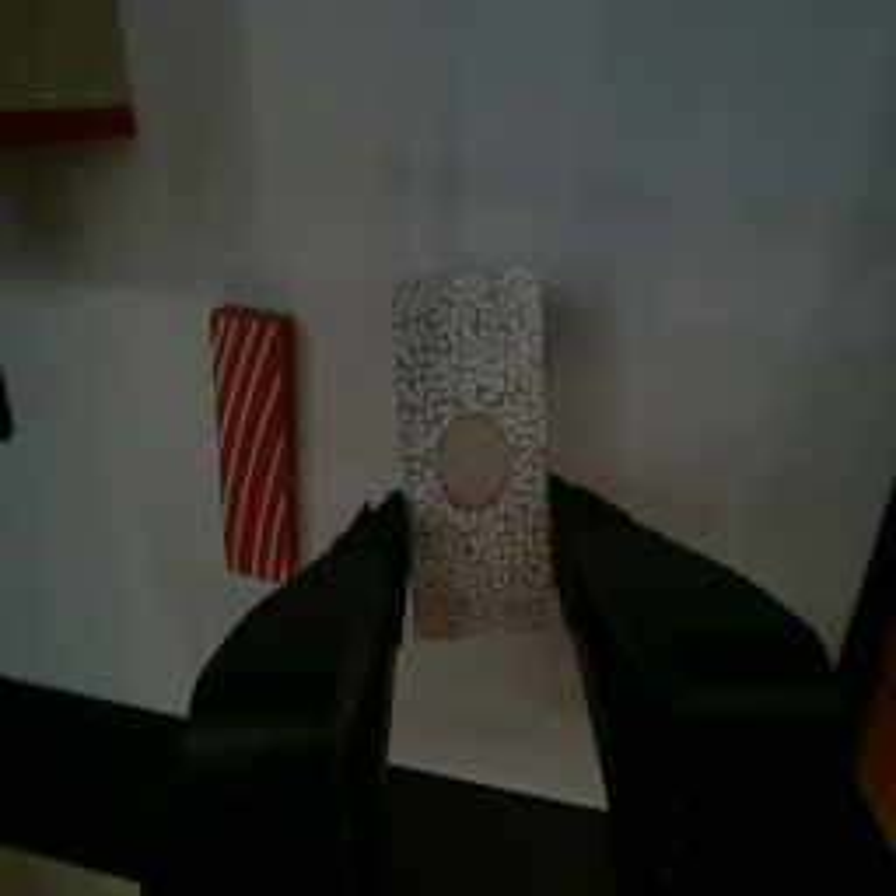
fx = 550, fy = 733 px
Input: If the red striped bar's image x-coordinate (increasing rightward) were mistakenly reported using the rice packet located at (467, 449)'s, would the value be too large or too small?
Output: too large
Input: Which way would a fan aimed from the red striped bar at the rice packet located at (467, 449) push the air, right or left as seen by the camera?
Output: right
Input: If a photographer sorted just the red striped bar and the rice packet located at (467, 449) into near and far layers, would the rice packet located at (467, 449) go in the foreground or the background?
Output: the foreground
